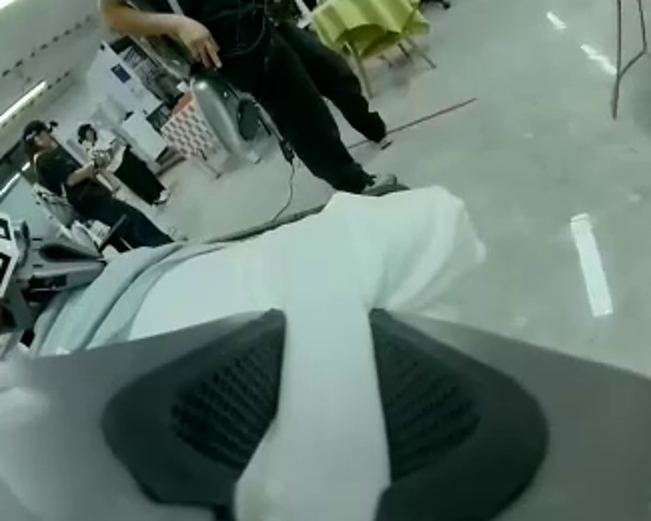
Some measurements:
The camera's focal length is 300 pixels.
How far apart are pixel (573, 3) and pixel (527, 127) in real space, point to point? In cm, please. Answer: Roughly 115.1 centimetres.
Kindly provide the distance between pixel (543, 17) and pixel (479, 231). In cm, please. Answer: About 153.0 centimetres.
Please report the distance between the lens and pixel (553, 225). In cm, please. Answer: Looks like 79.5 centimetres.
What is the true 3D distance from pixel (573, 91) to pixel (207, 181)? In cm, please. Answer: Roughly 328.0 centimetres in a straight line.
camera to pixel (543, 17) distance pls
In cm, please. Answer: The depth is 116.7 centimetres.
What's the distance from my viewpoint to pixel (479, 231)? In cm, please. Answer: That's 96.0 centimetres.
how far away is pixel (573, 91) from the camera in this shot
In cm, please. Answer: 89.5 centimetres.
